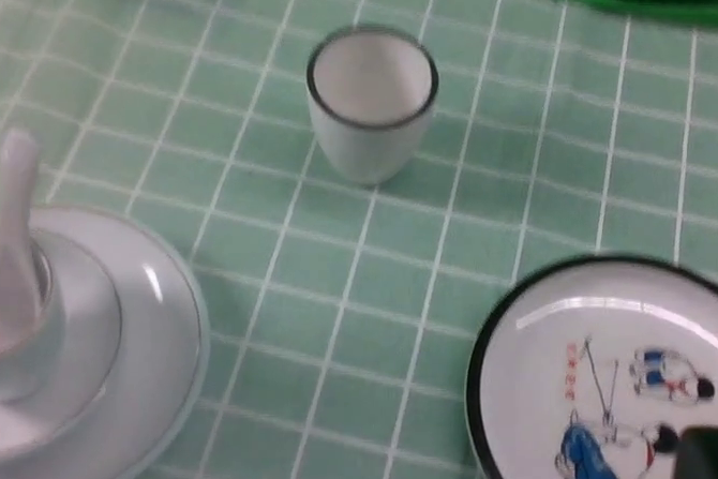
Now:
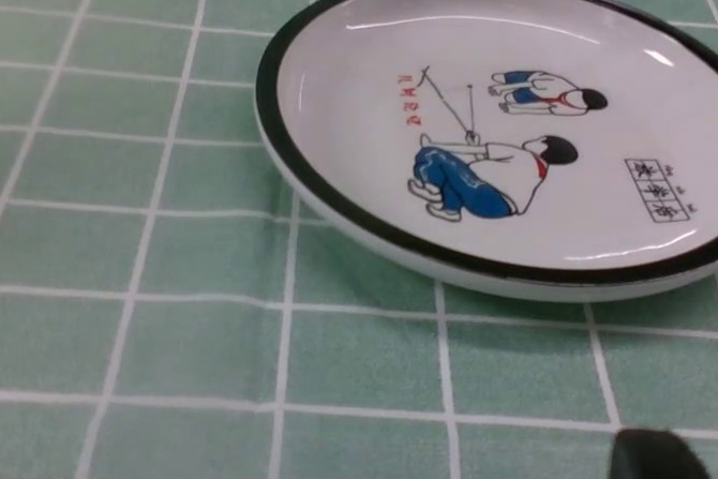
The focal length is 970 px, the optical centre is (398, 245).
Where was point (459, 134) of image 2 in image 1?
[599, 413]
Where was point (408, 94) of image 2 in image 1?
[571, 366]
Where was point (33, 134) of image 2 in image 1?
[326, 369]
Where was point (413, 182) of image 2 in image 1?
[558, 457]
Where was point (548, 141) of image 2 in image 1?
[660, 430]
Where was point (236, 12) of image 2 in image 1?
[464, 249]
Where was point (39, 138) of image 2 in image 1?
[329, 373]
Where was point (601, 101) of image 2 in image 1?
[710, 391]
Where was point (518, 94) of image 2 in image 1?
[650, 376]
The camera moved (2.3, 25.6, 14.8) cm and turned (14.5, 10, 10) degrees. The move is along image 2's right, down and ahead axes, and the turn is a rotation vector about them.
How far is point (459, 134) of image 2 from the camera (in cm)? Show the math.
Match in image 1: (599, 413)
Lens distortion: small
Without the rotation = (599, 413) rotated by (-14.5, -10, -10) degrees = (485, 649)
Disparity in y = 649 - 134 = 515 px
Pixels from centre = 649 - 245 = 404 px
Depth = (focal length * move down - pixels from centre * move ahead) / disparity = (970 * 25.6 - 404 * 14.8) / 515 = (24832 - 5979.2) / 515 = 18852.8 / 515 = 36.6 cm
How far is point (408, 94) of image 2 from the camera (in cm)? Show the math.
Match in image 1: (571, 366)
Lens distortion: small
Without the rotation = (571, 366) rotated by (-14.5, -10, -10) degrees = (447, 604)
Disparity in y = 604 - 94 = 510 px
Pixels from centre = 604 - 245 = 359 px
Depth = (focal length * move down - pixels from centre * move ahead) / disparity = (970 * 25.6 - 359 * 14.8) / 510 = (24832 - 5313.2) / 510 = 19518.8 / 510 = 38.3 cm
